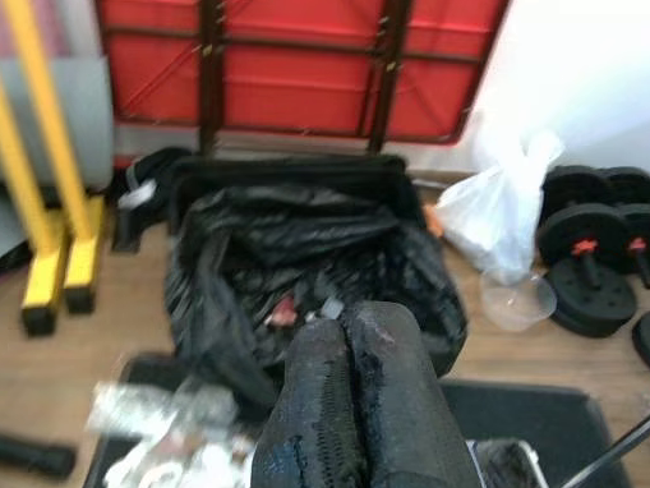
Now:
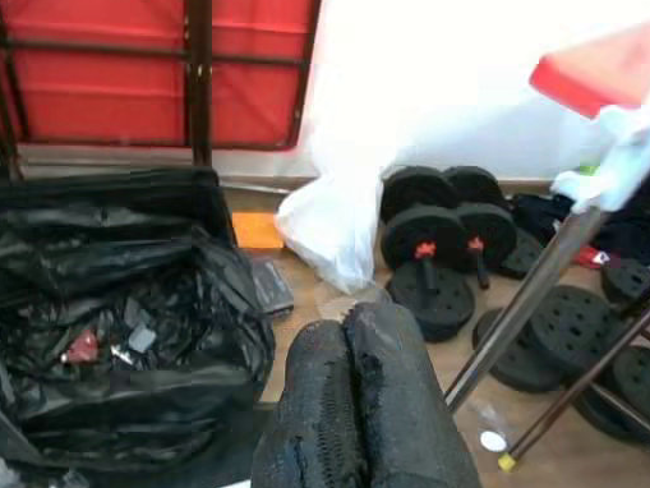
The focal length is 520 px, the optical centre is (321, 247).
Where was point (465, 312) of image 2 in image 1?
[628, 310]
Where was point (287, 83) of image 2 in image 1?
[462, 80]
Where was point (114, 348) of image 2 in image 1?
[310, 314]
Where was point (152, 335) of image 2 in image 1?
[341, 305]
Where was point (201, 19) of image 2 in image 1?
[400, 20]
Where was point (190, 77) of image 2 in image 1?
[380, 73]
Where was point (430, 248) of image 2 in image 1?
[592, 245]
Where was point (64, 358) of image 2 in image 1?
[268, 320]
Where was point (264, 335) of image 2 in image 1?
[461, 310]
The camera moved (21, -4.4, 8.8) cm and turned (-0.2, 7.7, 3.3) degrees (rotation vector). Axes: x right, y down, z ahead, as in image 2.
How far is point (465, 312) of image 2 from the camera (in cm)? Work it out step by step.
In image 1: (628, 310)
Lens distortion: small
Without the rotation = (628, 310) rotated by (0.2, -7.7, -3.3) degrees = (543, 289)
Disparity in x = 543 - 465 = 78 px
Pixels from centre = 543 - 321 = 222 px
Depth = (focal length * move right - pixels from centre * move ahead) / disparity = (520 * 21 - 222 * 8.8) / 78 = (10920 - 1953.6) / 78 = 8966.4 / 78 = 115.0 cm
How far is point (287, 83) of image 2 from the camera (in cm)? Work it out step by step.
In image 1: (462, 80)
Lens distortion: small
Without the rotation = (462, 80) rotated by (0.2, -7.7, -3.3) degrees = (380, 77)
Disparity in x = 380 - 287 = 93 px
Pixels from centre = 380 - 321 = 59 px
Depth = (focal length * move right - pixels from centre * move ahead) / disparity = (520 * 21 - 59 * 8.8) / 93 = (10920 - 519.2) / 93 = 10400.8 / 93 = 111.8 cm
